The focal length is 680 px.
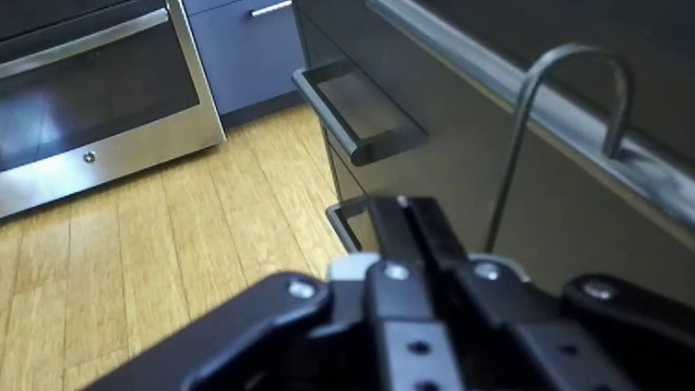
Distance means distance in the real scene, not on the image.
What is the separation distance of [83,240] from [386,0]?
4.870 feet

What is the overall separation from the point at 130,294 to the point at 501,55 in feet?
4.340

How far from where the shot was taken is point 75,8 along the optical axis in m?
1.558

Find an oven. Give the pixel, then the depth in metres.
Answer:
[52,29], 1.562 metres

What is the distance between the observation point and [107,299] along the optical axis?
1.408m

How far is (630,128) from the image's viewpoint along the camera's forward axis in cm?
17.6

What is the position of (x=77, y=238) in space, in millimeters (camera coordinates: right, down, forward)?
(-670, 106, 1623)

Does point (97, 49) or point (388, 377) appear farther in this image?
point (97, 49)

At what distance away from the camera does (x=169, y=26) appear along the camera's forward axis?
165.7cm

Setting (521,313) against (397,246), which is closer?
(521,313)

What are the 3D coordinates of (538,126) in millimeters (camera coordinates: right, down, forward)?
(55, -20, 203)

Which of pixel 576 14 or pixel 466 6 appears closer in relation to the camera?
pixel 576 14

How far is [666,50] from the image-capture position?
0.549 ft

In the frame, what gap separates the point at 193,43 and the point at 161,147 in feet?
0.962

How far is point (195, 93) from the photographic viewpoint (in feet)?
5.779

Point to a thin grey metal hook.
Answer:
[573,52]

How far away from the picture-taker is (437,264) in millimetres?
143

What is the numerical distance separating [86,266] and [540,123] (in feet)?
4.876

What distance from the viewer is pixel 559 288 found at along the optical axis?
0.927 ft
